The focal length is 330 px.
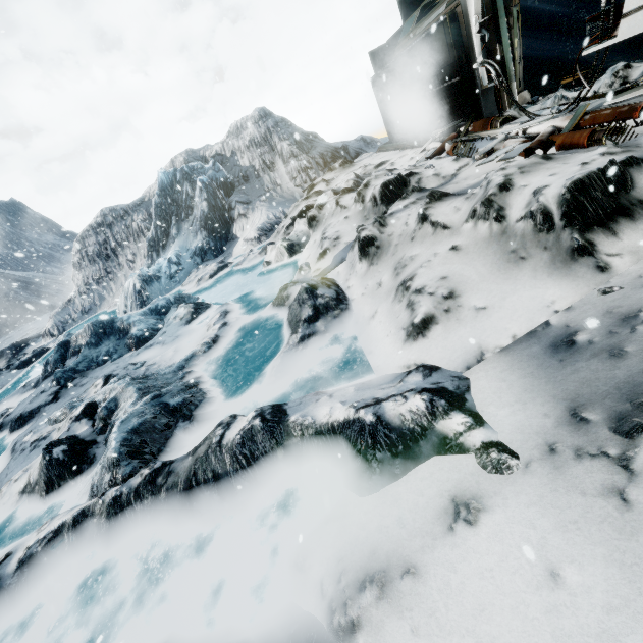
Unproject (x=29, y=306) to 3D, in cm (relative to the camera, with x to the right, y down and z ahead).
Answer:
(-3138, -165, 3515)

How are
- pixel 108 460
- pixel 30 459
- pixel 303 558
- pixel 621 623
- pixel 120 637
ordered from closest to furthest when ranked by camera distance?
pixel 621 623
pixel 303 558
pixel 120 637
pixel 108 460
pixel 30 459

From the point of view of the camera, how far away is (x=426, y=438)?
299 centimetres

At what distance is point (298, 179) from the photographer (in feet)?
58.9

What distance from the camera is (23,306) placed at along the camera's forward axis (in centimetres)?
3494

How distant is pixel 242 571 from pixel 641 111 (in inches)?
296

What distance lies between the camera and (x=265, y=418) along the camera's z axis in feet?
13.3

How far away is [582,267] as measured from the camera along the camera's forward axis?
11.3 ft

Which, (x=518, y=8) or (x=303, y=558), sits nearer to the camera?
(x=303, y=558)

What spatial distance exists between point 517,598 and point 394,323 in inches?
127

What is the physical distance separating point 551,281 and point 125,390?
7.19m

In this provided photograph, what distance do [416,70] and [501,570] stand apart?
1344 centimetres

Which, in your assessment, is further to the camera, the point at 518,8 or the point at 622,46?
the point at 622,46

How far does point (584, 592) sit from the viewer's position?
67.8 inches

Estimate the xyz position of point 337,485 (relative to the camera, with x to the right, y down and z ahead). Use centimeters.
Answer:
(17, 169, 336)

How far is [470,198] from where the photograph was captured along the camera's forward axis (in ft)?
16.1

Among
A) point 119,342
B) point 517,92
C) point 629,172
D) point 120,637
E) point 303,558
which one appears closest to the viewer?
point 303,558

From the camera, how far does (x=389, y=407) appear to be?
3300 mm

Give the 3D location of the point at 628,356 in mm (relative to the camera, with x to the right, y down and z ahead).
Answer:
(2262, 255, 2393)

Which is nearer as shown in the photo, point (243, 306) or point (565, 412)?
point (565, 412)

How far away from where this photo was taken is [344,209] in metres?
9.40

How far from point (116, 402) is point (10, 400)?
29.8 ft

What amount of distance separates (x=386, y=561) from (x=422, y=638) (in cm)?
49
